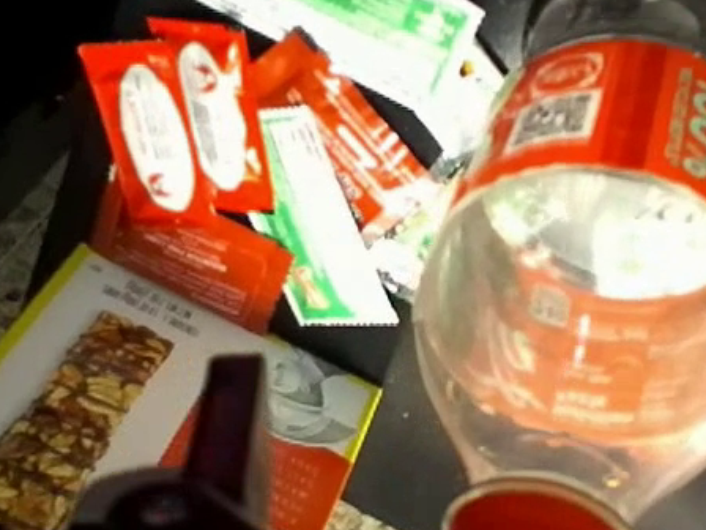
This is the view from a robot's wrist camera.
Prompt: Say the depth of the bottle @ (616, 126).
Response: ~22.3 cm

Prompt: How far is the surface at (654, 458) from where the picture was taken?
Response: ~19.9 cm

Prompt: Tell me which of the surface at (448, 43) and the surface at (186, 212) is more distant from the lens.
Response: the surface at (186, 212)

Prompt: If I'm looking through this camera, how far away is the surface at (3, 174)?
Response: ~57.7 cm

Prompt: Depth estimate for the surface at (379, 513), please.
Response: ~51.3 cm

Prompt: Estimate depth: the surface at (610, 268).
Response: ~20.9 cm

Prompt: Depth of the surface at (509, 65) from the viewer?
Response: ~36.7 cm

